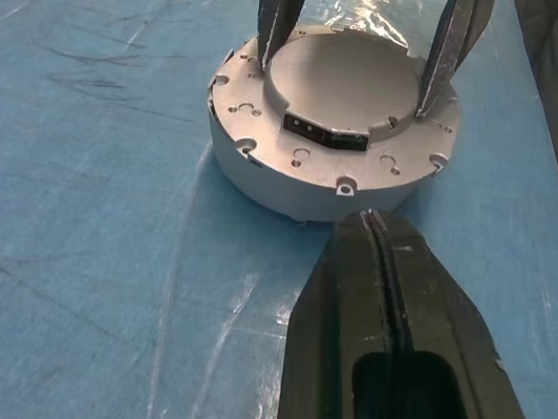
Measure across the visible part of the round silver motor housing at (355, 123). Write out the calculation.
Real size: about 8.9 cm
Edges: (211, 123), (457, 123)
Size in pixels = 457 - 211 = 246 px
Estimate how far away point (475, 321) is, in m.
0.065
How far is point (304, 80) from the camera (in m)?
0.147
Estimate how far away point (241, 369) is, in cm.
12.4
